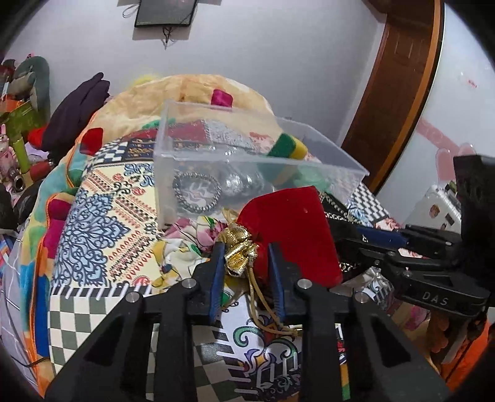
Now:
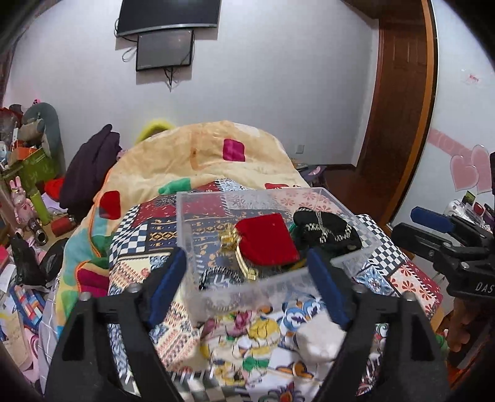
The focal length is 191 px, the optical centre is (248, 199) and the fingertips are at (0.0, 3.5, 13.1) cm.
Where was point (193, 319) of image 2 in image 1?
[161, 221]
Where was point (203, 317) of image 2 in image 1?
[172, 218]
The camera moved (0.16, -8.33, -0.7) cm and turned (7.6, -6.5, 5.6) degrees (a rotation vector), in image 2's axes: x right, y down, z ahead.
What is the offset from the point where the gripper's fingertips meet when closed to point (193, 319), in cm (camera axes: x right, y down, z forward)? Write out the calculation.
In image 1: (161, 221)
Lens distortion: too large to triangulate
Estimated depth ≈ 16.1 cm
Right of the camera ≈ -5.6 cm
Down from the camera ≈ 12.3 cm
From the fingertips = (right, down, depth) - fingertips = (-5.6, 12.3, 16.1) - (0.0, 3.5, 13.1) = (-5.6, 8.8, 3.0) cm
Would closing now pinch that exact spot? no
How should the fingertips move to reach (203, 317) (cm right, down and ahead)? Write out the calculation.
In image 1: (172, 218)
Lens distortion: too large to triangulate
Estimated depth ≈ 16.4 cm
Right of the camera ≈ -4.6 cm
Down from the camera ≈ 12.0 cm
From the fingertips = (right, down, depth) - fingertips = (-4.6, 12.0, 16.4) - (0.0, 3.5, 13.1) = (-4.6, 8.5, 3.3) cm
Would closing now pinch that exact spot? no
